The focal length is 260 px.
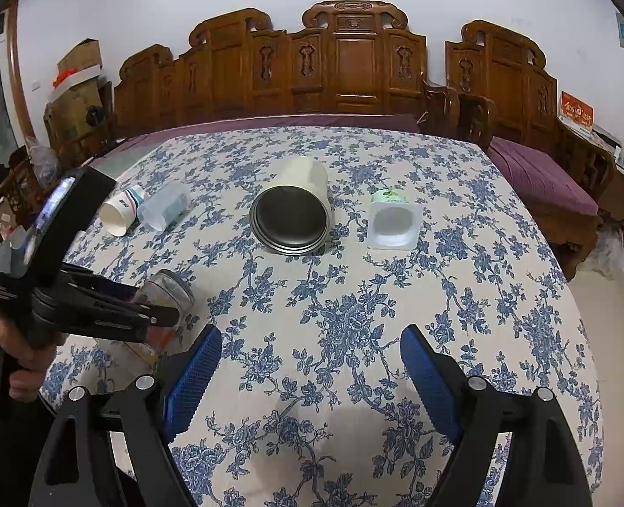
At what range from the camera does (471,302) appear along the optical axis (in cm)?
24.8

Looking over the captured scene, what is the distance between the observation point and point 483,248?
12.07 inches

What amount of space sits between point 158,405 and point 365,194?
15.57 inches

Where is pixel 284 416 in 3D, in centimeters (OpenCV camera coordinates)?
(-2.2, 13.2, 18.4)

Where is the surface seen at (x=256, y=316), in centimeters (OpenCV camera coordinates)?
(-5.6, 6.4, 25.7)

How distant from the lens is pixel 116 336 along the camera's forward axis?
13.1cm

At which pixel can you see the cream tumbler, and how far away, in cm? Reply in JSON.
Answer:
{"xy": [297, 210], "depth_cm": 31.2}

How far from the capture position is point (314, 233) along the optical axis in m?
0.314

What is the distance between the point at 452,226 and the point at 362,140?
0.349 metres

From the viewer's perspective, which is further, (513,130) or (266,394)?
(513,130)

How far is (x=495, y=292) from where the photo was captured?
254mm

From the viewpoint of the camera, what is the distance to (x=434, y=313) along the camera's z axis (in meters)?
0.245

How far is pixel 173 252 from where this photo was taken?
1.108ft

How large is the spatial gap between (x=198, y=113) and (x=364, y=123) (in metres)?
1.007

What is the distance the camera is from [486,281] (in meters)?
0.267

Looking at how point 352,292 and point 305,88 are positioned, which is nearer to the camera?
point 352,292

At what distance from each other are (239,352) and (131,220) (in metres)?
0.327

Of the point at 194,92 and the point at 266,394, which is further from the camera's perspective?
the point at 194,92

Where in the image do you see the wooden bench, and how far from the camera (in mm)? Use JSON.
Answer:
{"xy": [355, 64], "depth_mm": 1056}
